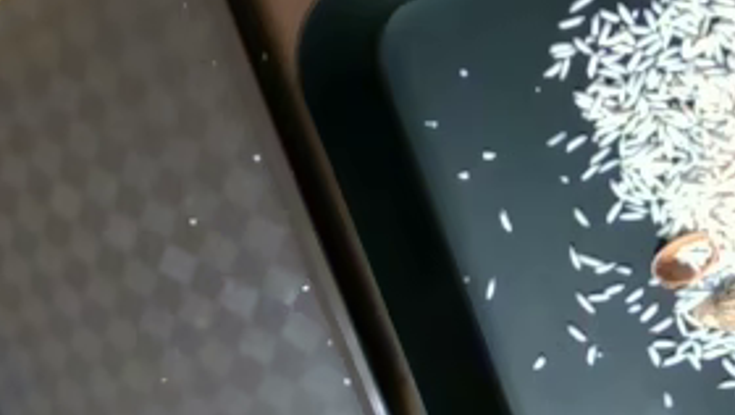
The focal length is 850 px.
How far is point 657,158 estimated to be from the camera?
0.232m

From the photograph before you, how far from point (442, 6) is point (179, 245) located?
4.67 inches

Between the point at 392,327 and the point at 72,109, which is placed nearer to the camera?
the point at 392,327

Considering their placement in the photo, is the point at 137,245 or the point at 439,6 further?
the point at 137,245

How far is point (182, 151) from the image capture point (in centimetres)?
27.6

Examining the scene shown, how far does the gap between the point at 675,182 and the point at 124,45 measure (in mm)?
172

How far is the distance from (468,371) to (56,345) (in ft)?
0.523

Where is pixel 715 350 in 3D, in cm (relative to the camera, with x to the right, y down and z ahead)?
(9.4, 3.9, 24.1)

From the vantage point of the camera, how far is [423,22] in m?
0.242

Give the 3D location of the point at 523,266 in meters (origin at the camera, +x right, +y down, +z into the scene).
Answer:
(0.045, 0.017, 0.252)

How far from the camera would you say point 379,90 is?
250mm

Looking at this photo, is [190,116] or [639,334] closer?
[639,334]

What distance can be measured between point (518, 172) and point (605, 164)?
0.023 meters

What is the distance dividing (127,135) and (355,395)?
4.52 inches

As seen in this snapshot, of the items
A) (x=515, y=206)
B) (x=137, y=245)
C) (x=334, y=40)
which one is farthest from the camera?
(x=137, y=245)

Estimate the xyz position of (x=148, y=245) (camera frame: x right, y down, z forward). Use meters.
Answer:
(-0.076, 0.013, 0.291)

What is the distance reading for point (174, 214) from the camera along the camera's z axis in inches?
11.17

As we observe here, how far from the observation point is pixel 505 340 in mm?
260

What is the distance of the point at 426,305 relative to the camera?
251 mm

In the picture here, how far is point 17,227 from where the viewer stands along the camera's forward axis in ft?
1.009

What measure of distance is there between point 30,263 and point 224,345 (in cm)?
8.3

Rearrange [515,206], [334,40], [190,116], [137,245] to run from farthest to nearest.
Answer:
1. [137,245]
2. [190,116]
3. [515,206]
4. [334,40]

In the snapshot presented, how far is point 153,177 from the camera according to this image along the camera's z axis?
0.927 ft
